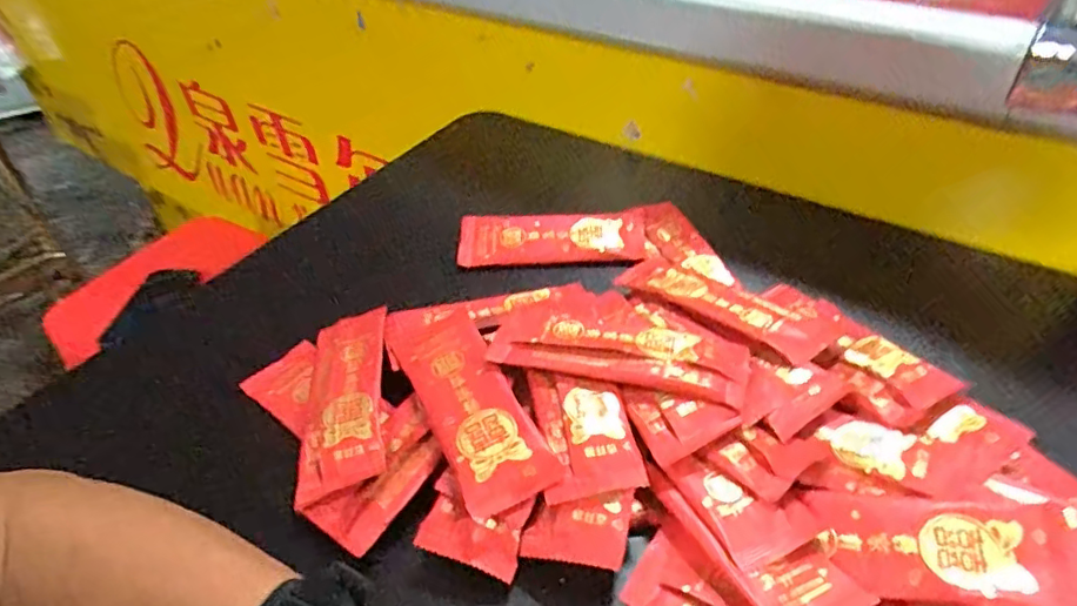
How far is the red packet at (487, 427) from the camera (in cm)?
36.6
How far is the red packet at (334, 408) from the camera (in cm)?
38.5
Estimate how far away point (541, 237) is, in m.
0.492
